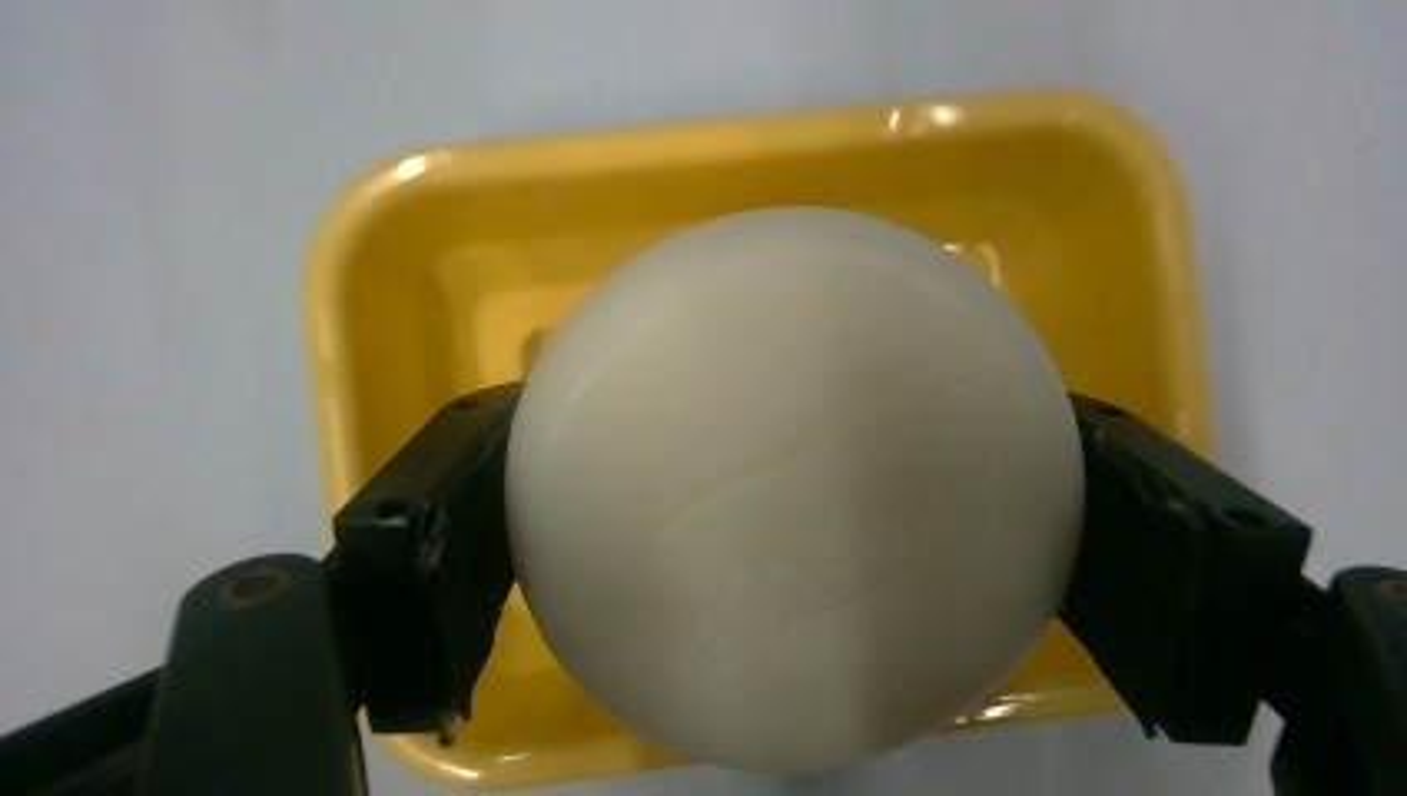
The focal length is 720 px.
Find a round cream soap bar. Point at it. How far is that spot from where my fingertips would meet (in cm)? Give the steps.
Where the fingertips would meet: pixel (759, 439), depth ≈ 11.2 cm
Round cream soap bar: pixel (798, 472), depth ≈ 6.5 cm
Ahead = object depth - fingertip depth = 6.5 - 11.2 = -4.7 cm
Right of the fingertips ≈ 0.0 cm
Down from the fingertips ≈ 0.0 cm
Straight-line distance = sqrt(ahead^2 + right^2 + down^2) = sqrt((-4.7)^2 + 0.0^2 + 0.0^2) = 4.7 cm
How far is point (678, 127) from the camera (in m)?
0.103
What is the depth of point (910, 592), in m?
0.068
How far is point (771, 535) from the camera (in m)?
0.065
